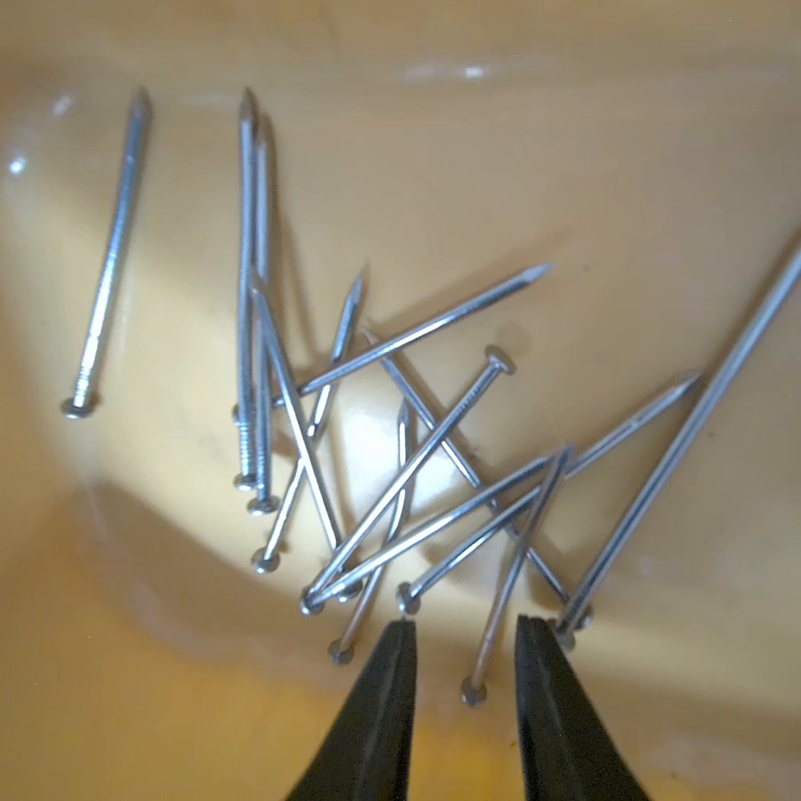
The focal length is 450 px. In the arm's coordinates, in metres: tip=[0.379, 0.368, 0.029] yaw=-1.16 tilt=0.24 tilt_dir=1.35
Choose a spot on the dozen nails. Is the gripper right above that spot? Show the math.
Dozen nails: pixel (418, 332)
Spot straight below the gripper: (478, 616)
Error right in the image ≈ -0.013 m
Error up in the image ≈ 0.061 m
Image right, in the arm's axes = (cos(yaw), sin(yaw)) = (cos(-1.16), sin(-1.16)) = (0.399, -0.917)
Image up, in the arm's axes = (-sin(yaw), cos(yaw)) = (0.917, 0.399)
Move = error right × image right + error up × image up = -0.013 × (0.399, -0.917) + 0.061 × (0.917, 0.399) = (0.051, 0.036) m
New position = tip + move = (0.379, 0.368) + (0.051, 0.036) = (0.430, 0.404) m
Distance to move = √(0.051² + 0.036²) = 0.062 m
Lined up (within 0.02 m)? 0.062 ≥ 0.02, so no
